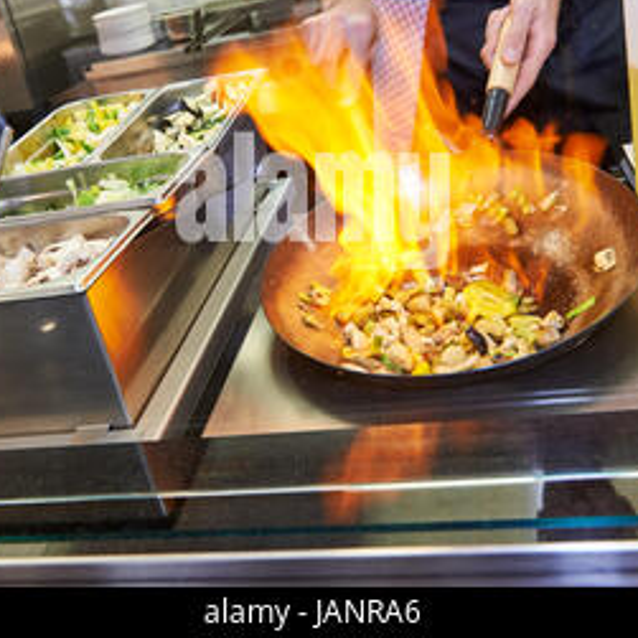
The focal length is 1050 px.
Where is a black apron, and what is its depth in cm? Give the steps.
Pixel: (568, 67)
Edges: (443, 29), (626, 74)
Apparent size = √((626 - 443)² + (74 - 29)²) = 188 px
True size ≈ 24.2 cm
Distance from the camera = focal length · true size / apparent size = 1050 · 24.2 / 188 = 135.2 cm
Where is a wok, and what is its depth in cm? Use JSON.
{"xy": [532, 247], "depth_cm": 91.2}
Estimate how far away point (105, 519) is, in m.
0.71
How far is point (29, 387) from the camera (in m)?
0.84
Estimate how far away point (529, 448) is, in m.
0.66
